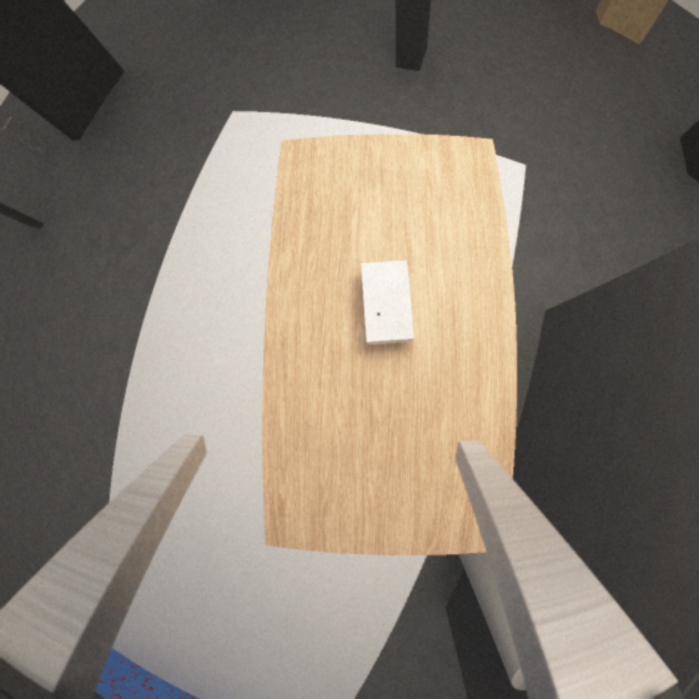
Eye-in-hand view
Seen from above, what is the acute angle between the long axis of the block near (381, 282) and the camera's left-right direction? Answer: roughly 87°
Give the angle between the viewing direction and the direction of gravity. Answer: roughly 7°
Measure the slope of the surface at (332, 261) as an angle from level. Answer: roughly 0°
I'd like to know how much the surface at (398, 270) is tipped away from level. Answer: roughly 0°
